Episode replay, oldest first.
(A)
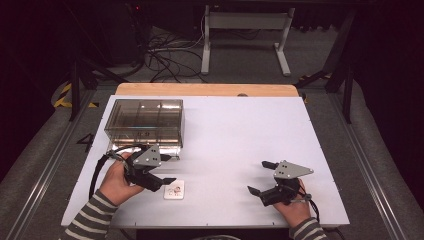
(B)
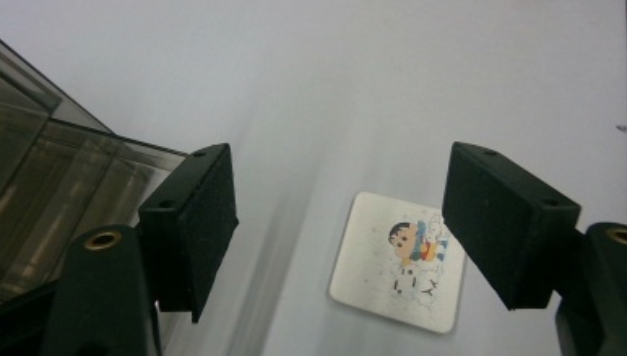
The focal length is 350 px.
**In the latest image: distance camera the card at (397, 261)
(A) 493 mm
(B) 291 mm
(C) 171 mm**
C

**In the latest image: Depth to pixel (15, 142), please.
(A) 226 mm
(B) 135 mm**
B

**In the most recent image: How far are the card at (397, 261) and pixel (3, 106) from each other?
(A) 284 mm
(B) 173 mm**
B

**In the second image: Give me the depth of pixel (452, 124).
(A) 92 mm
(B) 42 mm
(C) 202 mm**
C

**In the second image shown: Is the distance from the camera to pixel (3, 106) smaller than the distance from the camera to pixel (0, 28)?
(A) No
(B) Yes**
B

